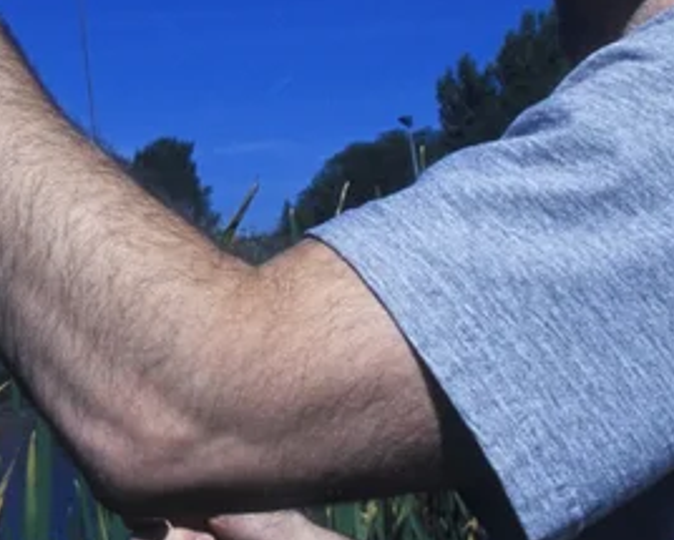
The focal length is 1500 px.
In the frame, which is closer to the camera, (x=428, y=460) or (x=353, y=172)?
(x=428, y=460)

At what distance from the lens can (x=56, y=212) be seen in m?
1.03

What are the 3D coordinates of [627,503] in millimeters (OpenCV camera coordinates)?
(207, 166, 1095)

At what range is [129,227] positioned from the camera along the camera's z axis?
103cm

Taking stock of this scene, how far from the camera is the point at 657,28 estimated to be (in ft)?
3.70

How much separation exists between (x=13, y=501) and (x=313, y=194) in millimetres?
1159

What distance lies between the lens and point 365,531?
104 inches

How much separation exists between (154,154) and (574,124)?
79cm

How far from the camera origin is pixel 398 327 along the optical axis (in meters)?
0.99

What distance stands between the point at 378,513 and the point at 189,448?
1855 mm

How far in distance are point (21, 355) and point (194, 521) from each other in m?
0.70

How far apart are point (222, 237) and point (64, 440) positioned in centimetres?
152

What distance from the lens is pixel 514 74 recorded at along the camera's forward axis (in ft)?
63.5

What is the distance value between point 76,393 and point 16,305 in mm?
76

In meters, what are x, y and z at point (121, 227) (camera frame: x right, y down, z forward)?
(-0.15, -0.03, 1.03)

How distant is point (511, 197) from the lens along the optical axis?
101 centimetres

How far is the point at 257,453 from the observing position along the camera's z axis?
1.01m

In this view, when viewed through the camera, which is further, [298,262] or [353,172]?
[353,172]

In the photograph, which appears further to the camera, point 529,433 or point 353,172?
point 353,172

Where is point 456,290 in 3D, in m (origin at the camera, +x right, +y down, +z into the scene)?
(0.08, 0.01, 0.99)

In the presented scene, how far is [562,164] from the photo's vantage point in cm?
102
